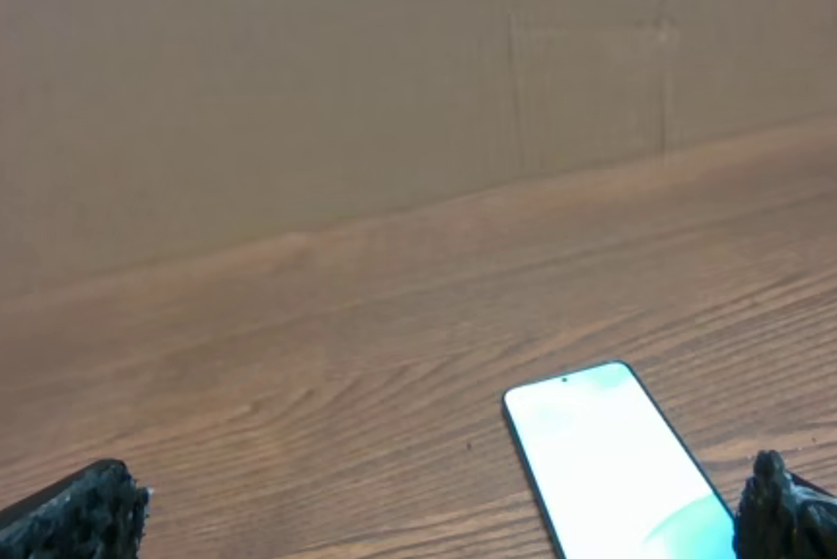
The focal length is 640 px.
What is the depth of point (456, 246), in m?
0.539
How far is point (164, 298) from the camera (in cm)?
54.4
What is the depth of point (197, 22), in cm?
52.9
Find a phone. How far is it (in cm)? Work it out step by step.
Position in the image: (633, 507)
Edges: (553, 535), (706, 477)
Size in pixels = sqrt((706 - 553)^2 + (535 - 477)^2) = 164 px
Real size: about 7.5 cm
Distance = focal length * real size / size in pixels = 640 * 7.5 / 164 = 29.3 cm
